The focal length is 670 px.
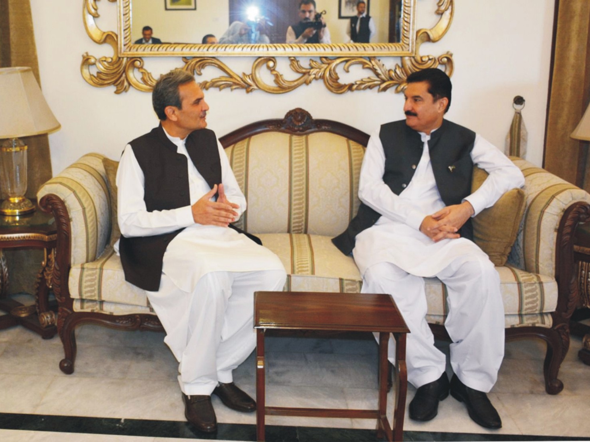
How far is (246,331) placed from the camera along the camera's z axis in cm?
273

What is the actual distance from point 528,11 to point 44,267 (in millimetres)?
2760

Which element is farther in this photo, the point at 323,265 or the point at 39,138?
the point at 39,138

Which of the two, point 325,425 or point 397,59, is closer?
point 325,425

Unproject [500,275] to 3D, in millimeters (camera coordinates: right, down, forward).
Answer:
(856, 228, 2782)

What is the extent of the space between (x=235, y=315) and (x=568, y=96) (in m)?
2.08

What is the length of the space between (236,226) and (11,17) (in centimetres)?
160

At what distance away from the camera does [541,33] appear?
139 inches

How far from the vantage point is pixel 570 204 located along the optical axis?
8.98 feet

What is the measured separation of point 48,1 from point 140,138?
3.93 feet

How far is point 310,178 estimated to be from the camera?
338 cm

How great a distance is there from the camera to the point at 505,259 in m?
2.92

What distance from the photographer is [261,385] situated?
7.24 ft

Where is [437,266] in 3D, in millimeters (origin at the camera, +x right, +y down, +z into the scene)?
(579, 186, 2723)

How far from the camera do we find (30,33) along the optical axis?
3.42 m

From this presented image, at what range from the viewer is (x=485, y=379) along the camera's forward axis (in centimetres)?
267

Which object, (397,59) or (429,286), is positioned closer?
(429,286)

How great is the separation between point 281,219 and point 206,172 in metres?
0.63

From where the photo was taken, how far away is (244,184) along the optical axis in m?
3.38

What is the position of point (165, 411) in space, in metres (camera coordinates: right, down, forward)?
(-0.51, 0.76, 2.63)

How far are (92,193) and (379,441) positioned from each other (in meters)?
1.61
